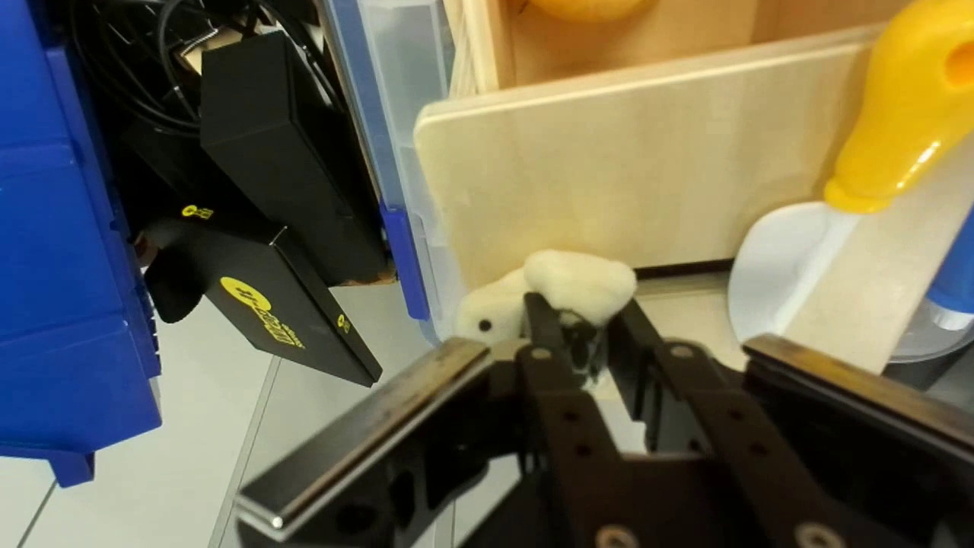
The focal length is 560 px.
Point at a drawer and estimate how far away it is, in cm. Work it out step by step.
Pixel: (644, 126)
Opposite edges: (415, 143), (840, 143)
Span in the image = 840 - 415 = 425 px
Actual span ~ 11.1 cm
Distance = focal length * actual span / span in the image = 560 * 11.1 / 425 = 14.6 cm
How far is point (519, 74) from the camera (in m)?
0.233
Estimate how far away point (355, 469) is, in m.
0.090
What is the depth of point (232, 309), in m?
0.558
